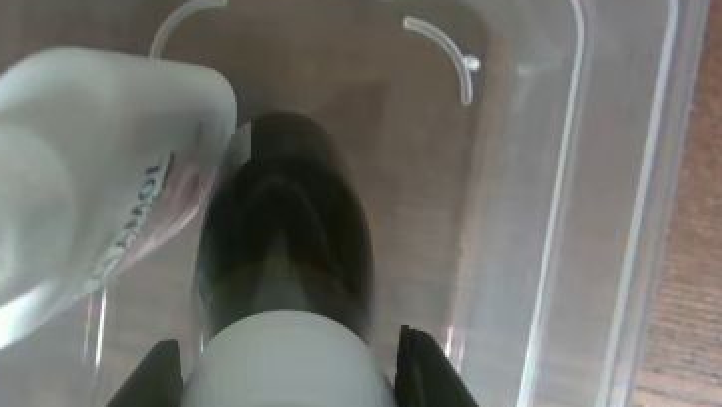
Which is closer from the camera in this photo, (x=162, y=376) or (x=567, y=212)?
(x=162, y=376)

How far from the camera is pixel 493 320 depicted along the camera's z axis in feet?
0.70

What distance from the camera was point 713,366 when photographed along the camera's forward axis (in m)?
0.22

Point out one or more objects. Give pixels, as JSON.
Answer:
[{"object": "clear cap", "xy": [6, 222]}]

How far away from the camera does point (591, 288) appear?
0.21 metres

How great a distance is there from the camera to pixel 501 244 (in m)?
0.21

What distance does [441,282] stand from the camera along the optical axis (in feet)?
0.69

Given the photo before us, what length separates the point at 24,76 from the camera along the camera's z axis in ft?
0.34

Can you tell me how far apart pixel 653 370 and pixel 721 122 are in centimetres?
7.6

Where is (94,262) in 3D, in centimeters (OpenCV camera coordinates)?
(-5.0, 1.1, 11.8)

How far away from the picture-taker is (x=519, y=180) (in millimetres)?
206

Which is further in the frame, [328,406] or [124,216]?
[124,216]

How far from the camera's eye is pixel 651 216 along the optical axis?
20.7cm

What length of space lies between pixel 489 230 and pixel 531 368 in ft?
0.15

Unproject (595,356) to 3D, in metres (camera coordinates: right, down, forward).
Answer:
(0.070, 0.046, 0.216)

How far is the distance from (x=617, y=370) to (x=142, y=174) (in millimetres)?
162

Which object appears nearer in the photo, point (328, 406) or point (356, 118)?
point (328, 406)

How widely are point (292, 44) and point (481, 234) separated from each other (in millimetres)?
83
